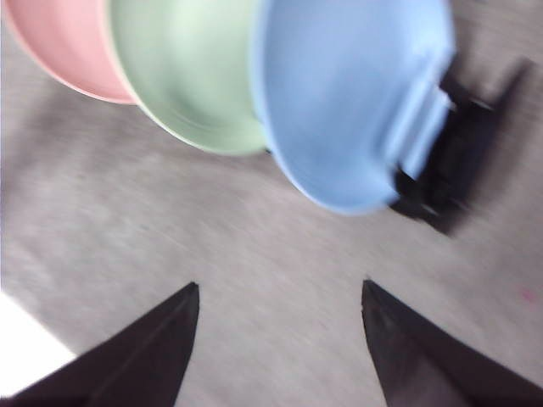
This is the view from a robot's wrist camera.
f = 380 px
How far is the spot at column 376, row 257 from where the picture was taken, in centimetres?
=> 33 cm
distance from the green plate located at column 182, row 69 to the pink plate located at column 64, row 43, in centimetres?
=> 14 cm
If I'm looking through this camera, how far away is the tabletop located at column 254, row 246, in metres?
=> 0.36 m
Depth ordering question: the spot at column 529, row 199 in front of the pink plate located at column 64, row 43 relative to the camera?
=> Yep
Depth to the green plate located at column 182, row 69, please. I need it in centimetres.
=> 33 cm
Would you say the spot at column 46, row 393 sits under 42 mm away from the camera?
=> Nope
